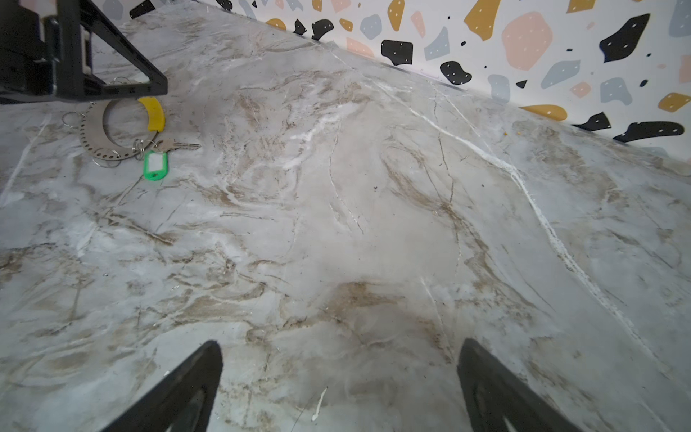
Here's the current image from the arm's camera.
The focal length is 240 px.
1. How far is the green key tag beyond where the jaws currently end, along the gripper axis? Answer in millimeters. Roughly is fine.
214
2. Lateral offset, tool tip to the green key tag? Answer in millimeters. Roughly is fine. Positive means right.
-208
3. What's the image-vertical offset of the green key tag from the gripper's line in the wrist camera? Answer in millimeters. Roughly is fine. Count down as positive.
-14
